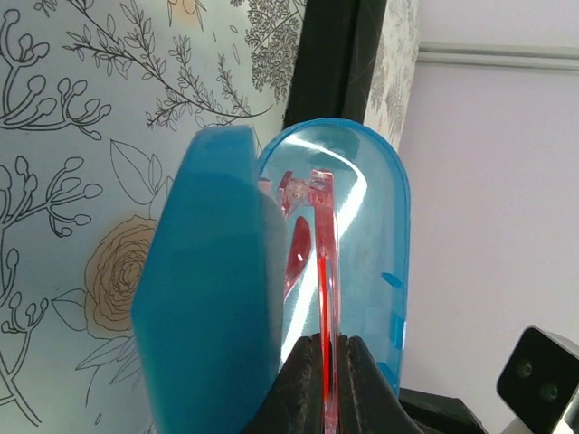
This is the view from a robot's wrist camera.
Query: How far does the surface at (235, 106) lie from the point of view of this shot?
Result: 17.2 cm.
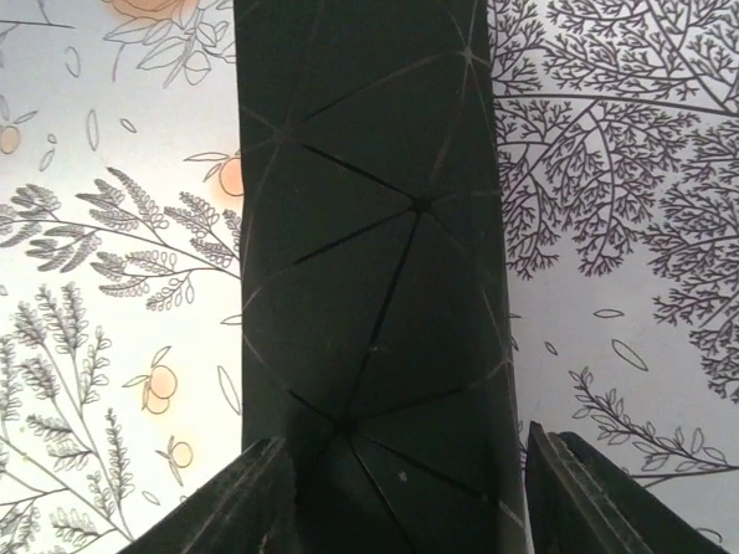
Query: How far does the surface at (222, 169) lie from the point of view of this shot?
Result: 15.0 cm.
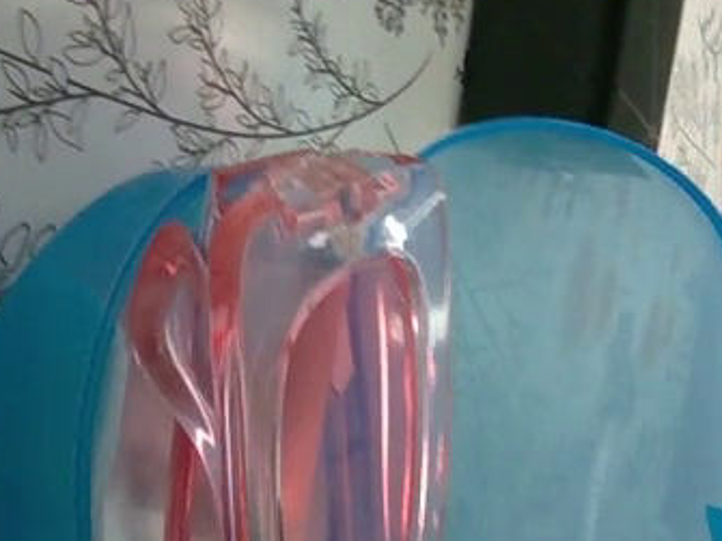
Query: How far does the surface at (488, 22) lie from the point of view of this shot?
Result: 19.9 cm.
